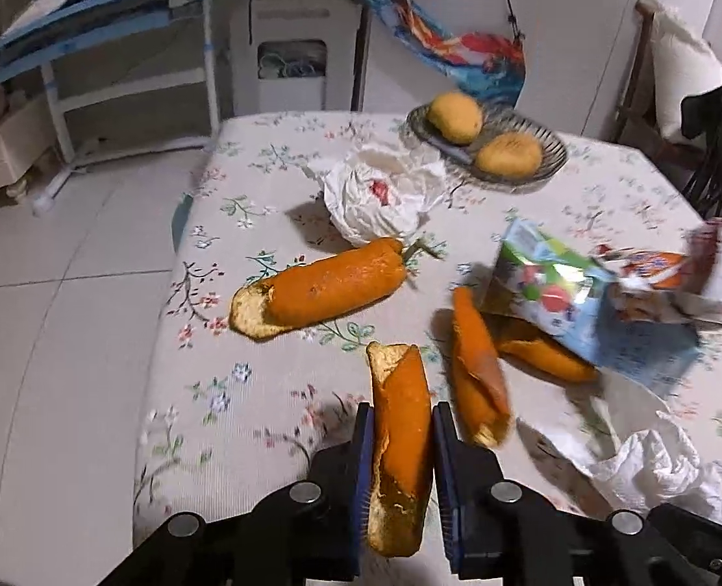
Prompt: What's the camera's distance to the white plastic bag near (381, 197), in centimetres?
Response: Roughly 23.4 centimetres.

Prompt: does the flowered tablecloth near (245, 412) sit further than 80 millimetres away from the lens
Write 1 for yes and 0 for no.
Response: 1

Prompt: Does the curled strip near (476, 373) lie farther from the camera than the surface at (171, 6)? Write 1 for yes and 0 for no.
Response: 0

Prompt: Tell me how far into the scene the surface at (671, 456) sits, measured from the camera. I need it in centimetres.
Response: The surface at (671, 456) sits about 11.2 centimetres away.

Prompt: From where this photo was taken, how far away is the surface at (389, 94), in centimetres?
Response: Somewhere near 109.1 centimetres.

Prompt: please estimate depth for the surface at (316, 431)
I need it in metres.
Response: Estimated at 0.163 metres.

